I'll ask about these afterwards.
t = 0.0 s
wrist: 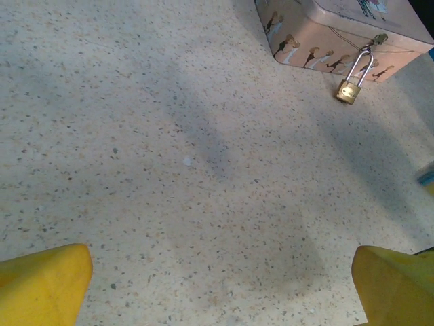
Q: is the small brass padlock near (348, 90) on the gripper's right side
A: Yes.
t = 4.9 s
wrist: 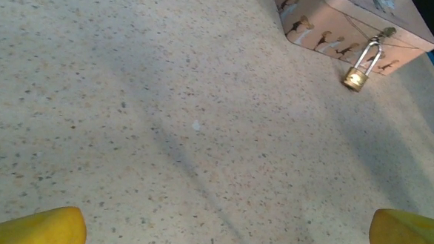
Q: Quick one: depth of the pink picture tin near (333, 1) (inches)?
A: Around 13.2 inches.
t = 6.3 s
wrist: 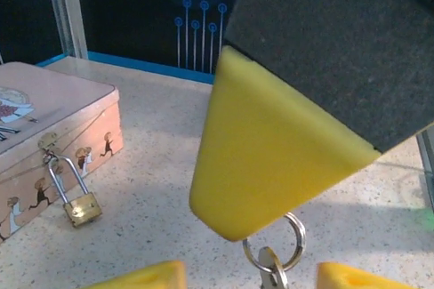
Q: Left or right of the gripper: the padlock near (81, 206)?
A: Left.
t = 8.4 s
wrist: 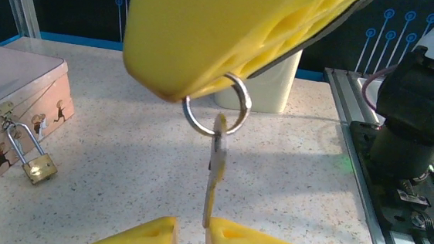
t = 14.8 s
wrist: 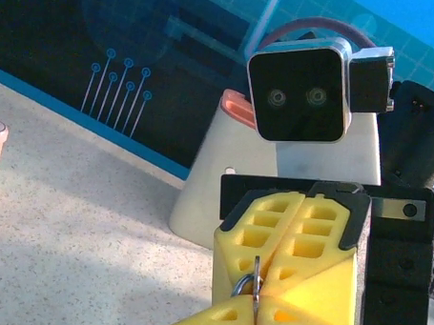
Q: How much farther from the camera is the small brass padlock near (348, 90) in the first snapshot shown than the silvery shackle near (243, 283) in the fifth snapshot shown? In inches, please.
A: 10.4 inches.
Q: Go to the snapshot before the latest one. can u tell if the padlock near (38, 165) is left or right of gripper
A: Left.
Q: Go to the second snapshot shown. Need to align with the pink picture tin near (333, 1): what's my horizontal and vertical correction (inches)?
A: Right by 4.9 inches and up by 1.7 inches.
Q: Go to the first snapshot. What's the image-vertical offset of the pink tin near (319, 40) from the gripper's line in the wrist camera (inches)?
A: Up by 2.3 inches.
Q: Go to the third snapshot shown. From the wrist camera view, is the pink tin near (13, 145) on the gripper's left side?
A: Yes.
